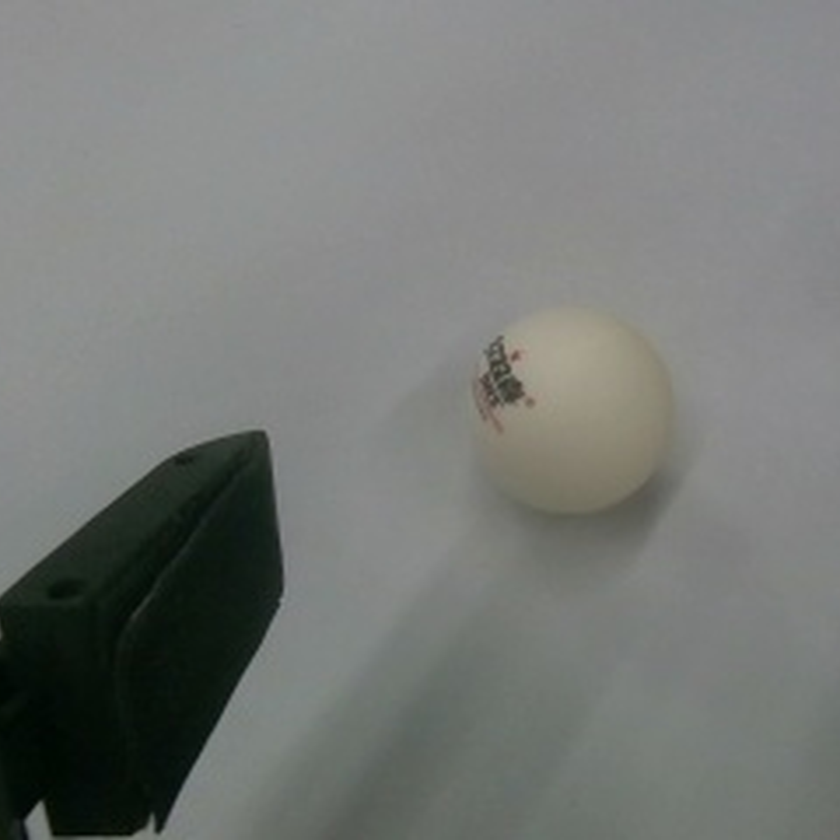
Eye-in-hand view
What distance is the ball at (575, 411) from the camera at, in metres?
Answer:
0.131 metres
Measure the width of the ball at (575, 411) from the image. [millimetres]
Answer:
36 millimetres
